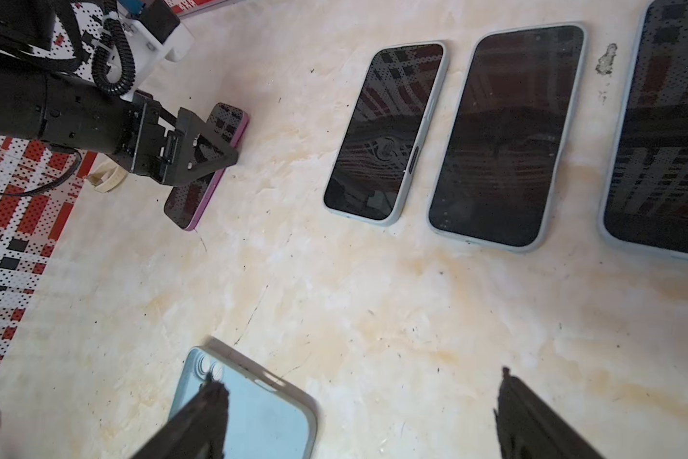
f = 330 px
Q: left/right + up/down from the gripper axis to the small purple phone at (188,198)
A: Left 196 millimeters, then down 60 millimeters.
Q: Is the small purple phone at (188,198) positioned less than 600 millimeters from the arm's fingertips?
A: Yes.
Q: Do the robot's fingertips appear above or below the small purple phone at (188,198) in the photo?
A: Below.
